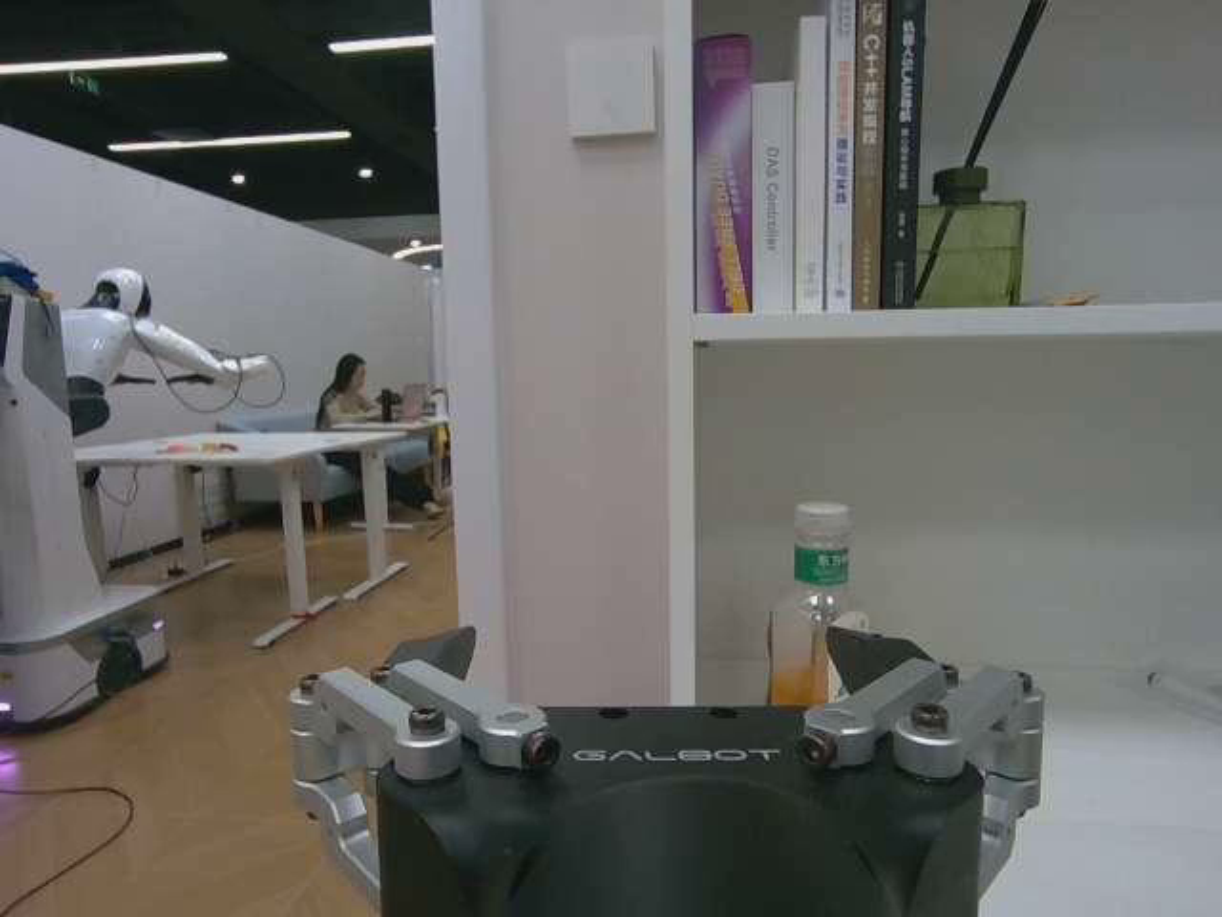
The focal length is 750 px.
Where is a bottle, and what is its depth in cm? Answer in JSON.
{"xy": [799, 679], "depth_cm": 56.7}
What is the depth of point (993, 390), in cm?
72.7
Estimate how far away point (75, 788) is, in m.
1.966
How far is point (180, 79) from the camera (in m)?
6.396
